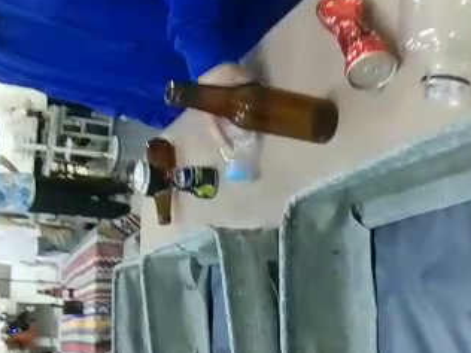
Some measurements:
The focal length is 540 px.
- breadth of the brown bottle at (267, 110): 4.8cm.
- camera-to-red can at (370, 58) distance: 49.4cm.
